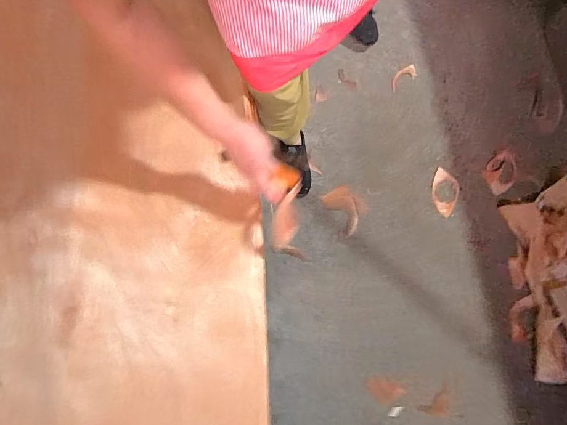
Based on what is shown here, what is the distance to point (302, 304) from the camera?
105.5 cm

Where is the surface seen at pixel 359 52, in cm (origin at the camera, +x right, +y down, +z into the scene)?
(27.1, -57.3, 124.8)

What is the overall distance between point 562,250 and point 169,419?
3.756ft

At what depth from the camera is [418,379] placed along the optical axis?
101.3 centimetres

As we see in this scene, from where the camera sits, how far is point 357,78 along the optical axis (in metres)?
1.225

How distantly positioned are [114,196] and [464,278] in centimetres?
98.3

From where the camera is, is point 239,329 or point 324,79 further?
point 324,79

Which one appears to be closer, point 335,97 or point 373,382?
point 373,382

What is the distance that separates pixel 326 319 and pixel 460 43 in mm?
1107

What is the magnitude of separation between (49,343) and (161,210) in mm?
305

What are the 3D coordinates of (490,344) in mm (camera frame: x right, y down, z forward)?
(604, 385, 1016)

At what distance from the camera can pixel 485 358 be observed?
100.9 cm

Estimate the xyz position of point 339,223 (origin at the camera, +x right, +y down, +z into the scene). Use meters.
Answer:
(0.176, 0.034, 1.108)

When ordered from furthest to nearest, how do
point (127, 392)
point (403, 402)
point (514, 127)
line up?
point (514, 127) → point (403, 402) → point (127, 392)

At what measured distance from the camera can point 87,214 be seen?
68.3 cm

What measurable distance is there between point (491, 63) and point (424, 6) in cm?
32.3

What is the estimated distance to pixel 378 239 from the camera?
3.580 ft

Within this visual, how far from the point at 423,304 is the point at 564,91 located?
2.782ft

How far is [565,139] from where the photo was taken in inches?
44.24

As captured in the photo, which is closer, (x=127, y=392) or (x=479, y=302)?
(x=127, y=392)

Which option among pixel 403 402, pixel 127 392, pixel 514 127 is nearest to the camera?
pixel 127 392

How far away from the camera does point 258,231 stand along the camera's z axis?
69.3 cm

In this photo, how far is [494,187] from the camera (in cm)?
113.2
